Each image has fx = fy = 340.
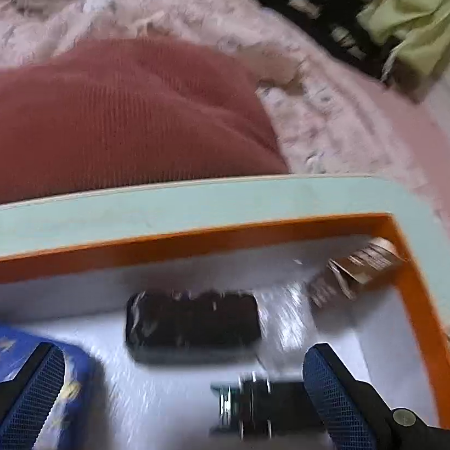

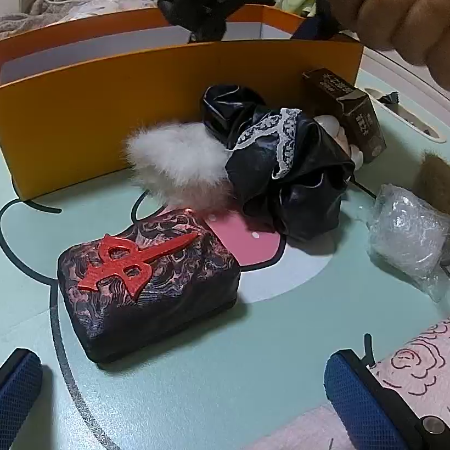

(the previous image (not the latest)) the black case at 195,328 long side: 6.4 cm
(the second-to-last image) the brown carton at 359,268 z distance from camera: 14.6 cm
